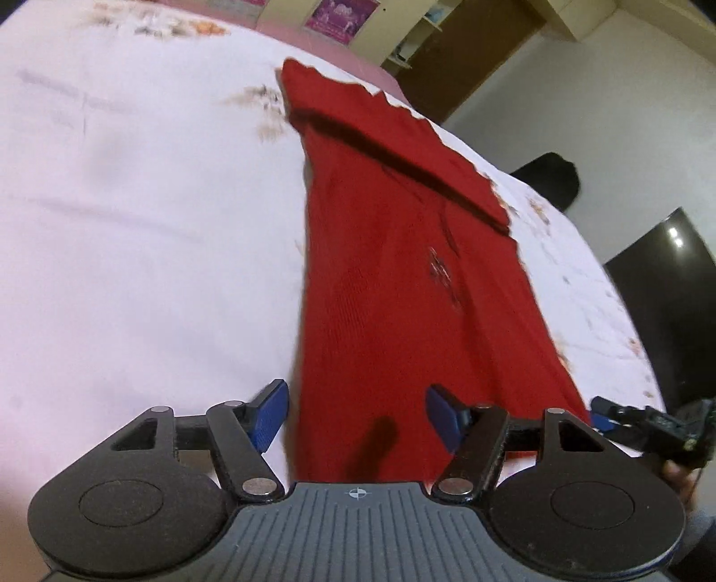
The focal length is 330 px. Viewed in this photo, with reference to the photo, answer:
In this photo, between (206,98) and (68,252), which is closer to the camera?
(68,252)

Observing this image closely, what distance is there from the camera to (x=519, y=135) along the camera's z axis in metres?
2.682

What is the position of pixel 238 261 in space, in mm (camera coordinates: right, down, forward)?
(-65, -29, 177)

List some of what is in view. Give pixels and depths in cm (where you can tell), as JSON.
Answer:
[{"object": "red knitted garment", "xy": [394, 269]}, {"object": "black glossy panel", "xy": [666, 287]}, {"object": "dark doorway", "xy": [470, 57], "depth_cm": 266.1}, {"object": "white floral bedsheet", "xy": [133, 224], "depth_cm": 14.7}]

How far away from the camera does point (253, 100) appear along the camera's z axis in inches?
10.41

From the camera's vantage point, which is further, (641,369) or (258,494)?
(641,369)

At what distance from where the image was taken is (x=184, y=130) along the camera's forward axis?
19.5 centimetres

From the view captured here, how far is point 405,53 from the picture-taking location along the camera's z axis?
257.7 cm

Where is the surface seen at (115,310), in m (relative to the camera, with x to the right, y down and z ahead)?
(-0.110, -0.002, 0.126)

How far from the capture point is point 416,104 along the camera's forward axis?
3187 mm

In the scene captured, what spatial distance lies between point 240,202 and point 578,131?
314.9cm

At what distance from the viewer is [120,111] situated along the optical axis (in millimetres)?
164

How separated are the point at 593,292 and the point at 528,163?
2.355m

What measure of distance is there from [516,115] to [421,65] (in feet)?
3.568

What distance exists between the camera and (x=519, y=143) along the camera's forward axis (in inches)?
105.56

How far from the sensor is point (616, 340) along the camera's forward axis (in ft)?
2.014

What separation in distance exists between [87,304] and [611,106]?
330.3 centimetres

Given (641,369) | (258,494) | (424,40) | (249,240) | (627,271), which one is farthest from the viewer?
(424,40)
